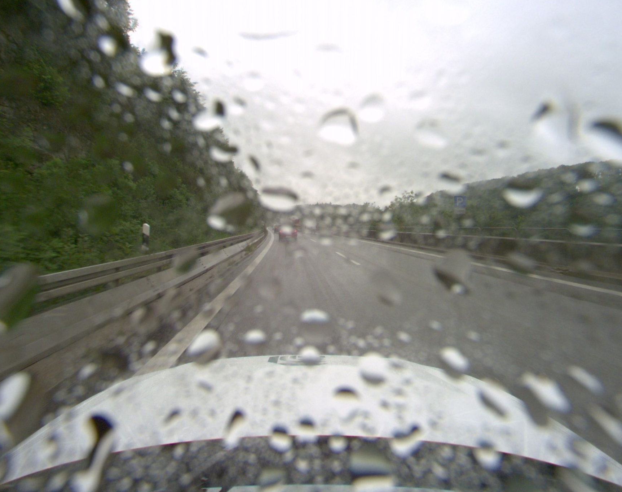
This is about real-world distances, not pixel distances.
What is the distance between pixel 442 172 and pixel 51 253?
16718mm

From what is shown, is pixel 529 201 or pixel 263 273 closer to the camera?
pixel 263 273

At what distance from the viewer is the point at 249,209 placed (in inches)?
2554

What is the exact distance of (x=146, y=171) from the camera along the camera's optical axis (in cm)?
1918

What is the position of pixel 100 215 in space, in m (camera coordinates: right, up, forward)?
(-6.30, 0.90, 10.07)

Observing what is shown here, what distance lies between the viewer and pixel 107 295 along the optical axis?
540cm

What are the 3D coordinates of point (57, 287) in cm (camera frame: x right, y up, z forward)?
(-323, -52, 431)

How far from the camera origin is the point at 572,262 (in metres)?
10.8

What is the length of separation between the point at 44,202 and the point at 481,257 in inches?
582

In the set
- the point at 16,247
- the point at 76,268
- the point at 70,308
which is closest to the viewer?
the point at 16,247

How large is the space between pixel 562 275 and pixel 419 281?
4045 millimetres

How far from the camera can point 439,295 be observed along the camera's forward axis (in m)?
7.49

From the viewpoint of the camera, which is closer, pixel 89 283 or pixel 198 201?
pixel 89 283

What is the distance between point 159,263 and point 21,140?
7.50 metres

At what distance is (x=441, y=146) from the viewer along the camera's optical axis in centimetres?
1716

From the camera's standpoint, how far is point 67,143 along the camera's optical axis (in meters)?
13.0

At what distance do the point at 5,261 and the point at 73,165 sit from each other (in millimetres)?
11463

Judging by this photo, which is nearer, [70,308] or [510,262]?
[70,308]

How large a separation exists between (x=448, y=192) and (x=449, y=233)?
2052mm

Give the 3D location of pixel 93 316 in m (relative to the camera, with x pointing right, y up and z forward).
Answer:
(-3.06, -0.97, 4.82)

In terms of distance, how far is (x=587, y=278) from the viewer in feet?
30.4

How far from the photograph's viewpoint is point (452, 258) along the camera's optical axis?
48.2 feet

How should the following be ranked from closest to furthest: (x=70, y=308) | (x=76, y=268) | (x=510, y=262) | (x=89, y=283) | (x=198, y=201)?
(x=70, y=308) < (x=89, y=283) < (x=76, y=268) < (x=510, y=262) < (x=198, y=201)
